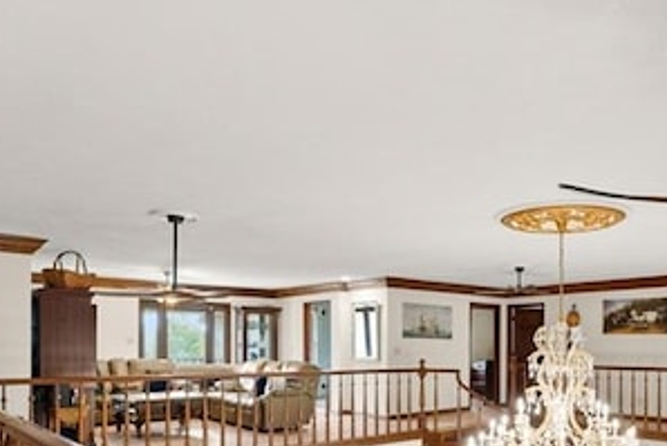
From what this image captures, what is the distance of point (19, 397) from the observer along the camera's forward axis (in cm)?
634

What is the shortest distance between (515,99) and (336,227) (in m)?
2.92

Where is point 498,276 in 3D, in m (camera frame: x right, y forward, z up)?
(2.36, 8.61, -0.77)

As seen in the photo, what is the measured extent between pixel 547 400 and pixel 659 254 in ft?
9.58

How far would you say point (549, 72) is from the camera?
2.28 metres

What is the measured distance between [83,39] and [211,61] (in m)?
0.40

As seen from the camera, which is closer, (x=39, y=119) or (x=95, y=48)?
(x=95, y=48)

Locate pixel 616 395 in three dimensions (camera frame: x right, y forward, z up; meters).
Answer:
(4.17, 8.44, -2.52)

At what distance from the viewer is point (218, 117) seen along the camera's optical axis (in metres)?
2.97

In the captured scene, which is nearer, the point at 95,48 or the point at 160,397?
the point at 95,48

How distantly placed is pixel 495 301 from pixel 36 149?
28.0 ft

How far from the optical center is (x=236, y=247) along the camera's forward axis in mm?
6678

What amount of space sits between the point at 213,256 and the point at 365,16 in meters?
5.63

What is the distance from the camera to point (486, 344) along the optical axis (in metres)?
10.9

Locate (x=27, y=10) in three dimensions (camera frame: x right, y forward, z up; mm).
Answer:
(-881, 2159, 609)

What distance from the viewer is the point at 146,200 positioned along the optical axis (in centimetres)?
467

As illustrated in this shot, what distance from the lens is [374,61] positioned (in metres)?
2.32

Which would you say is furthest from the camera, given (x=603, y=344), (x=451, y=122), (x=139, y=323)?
(x=139, y=323)

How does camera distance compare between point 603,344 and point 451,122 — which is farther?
point 603,344

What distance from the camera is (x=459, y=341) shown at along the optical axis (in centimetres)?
997

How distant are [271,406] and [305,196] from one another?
3.48 metres

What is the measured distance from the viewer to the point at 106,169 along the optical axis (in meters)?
3.91

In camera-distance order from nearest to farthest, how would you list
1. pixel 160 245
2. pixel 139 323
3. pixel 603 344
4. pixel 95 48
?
1. pixel 95 48
2. pixel 160 245
3. pixel 603 344
4. pixel 139 323
